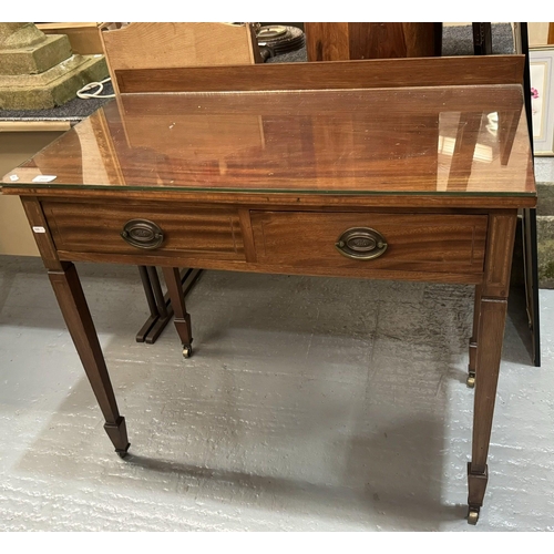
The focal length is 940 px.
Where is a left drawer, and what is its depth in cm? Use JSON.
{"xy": [146, 229], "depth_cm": 200.5}
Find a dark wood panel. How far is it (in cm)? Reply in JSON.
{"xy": [331, 75], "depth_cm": 221.5}
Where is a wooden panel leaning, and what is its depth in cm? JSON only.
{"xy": [178, 45], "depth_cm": 239.8}
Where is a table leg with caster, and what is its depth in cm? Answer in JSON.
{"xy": [485, 398], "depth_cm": 202.7}
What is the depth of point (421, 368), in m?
2.667
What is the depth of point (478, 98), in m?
2.090
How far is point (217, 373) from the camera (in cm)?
274.8
